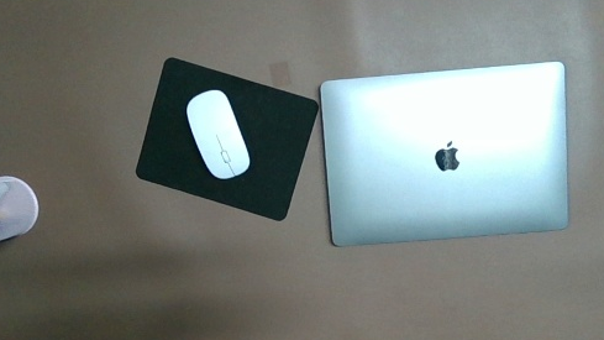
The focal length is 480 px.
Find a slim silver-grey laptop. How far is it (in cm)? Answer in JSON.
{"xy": [437, 155], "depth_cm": 60.5}
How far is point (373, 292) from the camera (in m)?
0.64
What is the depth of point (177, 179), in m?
0.63
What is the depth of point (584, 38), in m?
0.59
